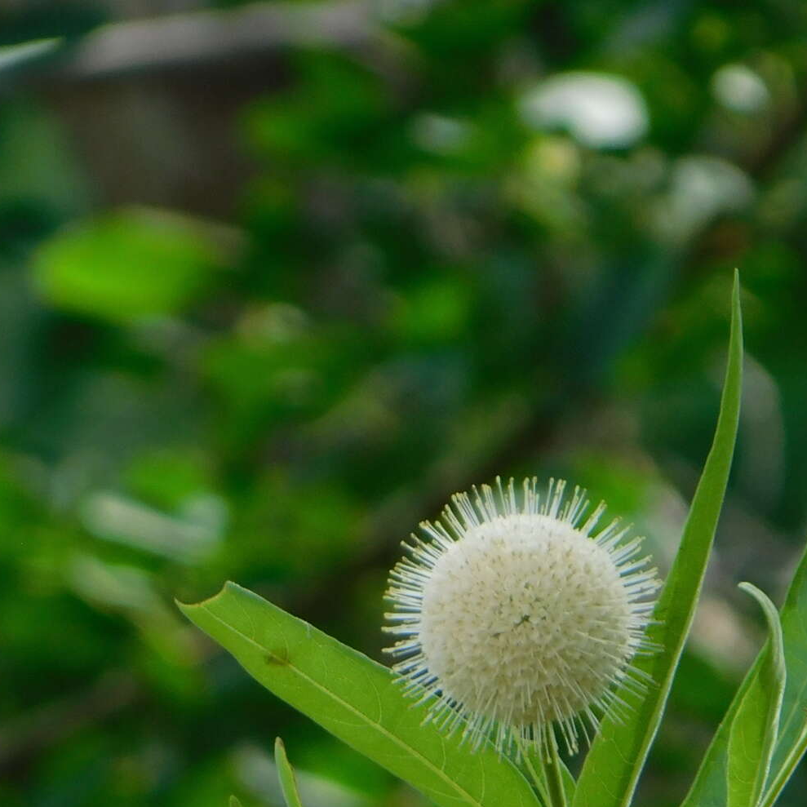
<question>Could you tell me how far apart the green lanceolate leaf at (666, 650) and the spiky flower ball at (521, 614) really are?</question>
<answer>2.3 cm</answer>
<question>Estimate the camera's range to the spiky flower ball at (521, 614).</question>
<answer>33.7 cm</answer>
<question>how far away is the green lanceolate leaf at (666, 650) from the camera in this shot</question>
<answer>32.3 cm</answer>
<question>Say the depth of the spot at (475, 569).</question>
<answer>34.3 cm</answer>
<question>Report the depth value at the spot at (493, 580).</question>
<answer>34.2 cm</answer>
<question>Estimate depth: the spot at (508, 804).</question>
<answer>32.7 cm</answer>
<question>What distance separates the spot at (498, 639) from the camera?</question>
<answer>33.6 cm</answer>
